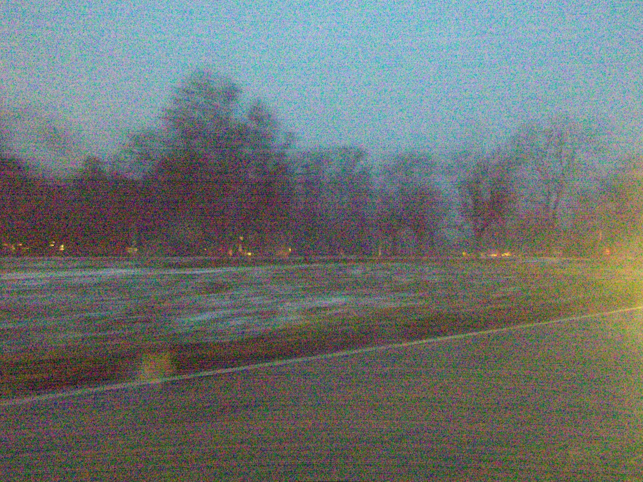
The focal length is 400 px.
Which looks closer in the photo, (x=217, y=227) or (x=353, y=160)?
(x=217, y=227)

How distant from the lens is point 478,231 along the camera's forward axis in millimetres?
31027

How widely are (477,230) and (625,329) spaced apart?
999 inches

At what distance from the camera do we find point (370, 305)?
8.23 meters

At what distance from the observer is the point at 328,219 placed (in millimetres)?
47170

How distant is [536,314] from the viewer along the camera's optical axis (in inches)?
318

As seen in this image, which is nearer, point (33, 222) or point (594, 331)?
point (594, 331)

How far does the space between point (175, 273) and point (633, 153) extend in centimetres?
3436

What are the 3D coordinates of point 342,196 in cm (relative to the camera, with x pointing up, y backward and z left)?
(359, -3283, -174)

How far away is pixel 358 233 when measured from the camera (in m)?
33.0

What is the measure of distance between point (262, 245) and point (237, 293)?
54.6 ft

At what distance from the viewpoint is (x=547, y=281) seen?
1331cm

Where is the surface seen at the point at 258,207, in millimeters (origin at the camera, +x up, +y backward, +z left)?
(2030, -25401, 4012)

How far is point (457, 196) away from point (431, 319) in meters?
25.1

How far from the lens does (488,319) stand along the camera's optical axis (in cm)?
746

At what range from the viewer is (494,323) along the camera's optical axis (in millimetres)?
7426

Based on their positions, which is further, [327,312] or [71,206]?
[71,206]

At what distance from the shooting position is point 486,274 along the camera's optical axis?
48.0 feet

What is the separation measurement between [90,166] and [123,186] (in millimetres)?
52547

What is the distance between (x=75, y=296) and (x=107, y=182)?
22.3m

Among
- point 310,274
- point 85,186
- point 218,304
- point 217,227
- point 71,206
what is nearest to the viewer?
point 218,304

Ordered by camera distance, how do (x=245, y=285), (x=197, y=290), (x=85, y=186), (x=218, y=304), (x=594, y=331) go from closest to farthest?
1. (x=594, y=331)
2. (x=218, y=304)
3. (x=197, y=290)
4. (x=245, y=285)
5. (x=85, y=186)

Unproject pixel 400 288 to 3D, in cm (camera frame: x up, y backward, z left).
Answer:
(-130, -1105, -222)
